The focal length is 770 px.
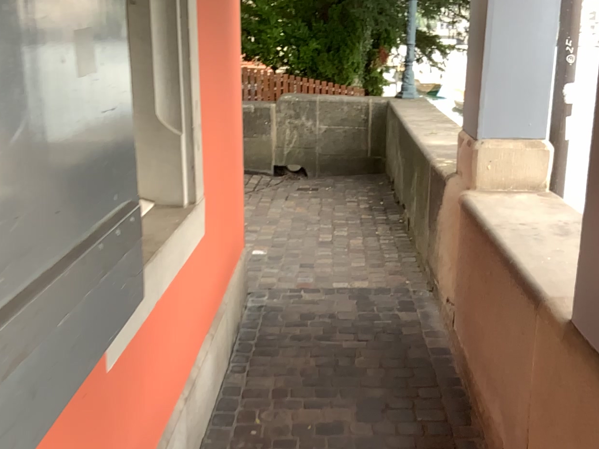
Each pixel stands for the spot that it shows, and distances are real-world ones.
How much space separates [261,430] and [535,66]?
6.21 ft

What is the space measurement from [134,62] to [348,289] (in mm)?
2082

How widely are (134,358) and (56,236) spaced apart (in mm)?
776

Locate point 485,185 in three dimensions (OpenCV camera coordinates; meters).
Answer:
(0.82, -0.17, 3.36)

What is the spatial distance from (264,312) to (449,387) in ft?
3.74

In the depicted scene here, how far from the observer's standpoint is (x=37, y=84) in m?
1.08

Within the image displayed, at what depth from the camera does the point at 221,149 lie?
9.79 feet

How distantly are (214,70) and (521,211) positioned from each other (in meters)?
1.27

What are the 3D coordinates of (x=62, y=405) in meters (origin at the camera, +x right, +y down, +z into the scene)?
(-0.37, 0.28, 1.22)

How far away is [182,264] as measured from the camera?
2335mm

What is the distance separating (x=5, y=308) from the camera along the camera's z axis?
95 centimetres

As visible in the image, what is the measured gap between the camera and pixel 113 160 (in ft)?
4.69

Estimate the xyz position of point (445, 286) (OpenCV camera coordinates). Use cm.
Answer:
(72, 30, 375)

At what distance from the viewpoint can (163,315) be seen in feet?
6.96

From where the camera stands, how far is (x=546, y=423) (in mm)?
1893

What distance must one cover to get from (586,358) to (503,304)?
86 centimetres

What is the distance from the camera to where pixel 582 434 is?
5.27 ft

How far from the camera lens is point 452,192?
370 centimetres

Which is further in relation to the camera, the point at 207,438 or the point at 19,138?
the point at 207,438
